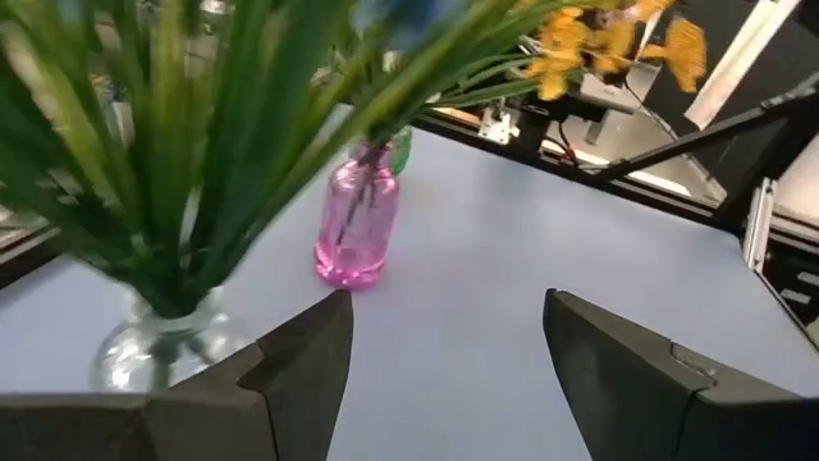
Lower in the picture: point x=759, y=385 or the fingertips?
In the picture, point x=759, y=385 appears lower than the fingertips.
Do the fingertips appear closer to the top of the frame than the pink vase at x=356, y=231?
No.
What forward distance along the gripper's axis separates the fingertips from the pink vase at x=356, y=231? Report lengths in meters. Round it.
It's 0.22 meters.
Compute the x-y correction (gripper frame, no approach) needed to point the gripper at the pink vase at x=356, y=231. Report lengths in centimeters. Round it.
Shift 6 centimeters left and 6 centimeters down.
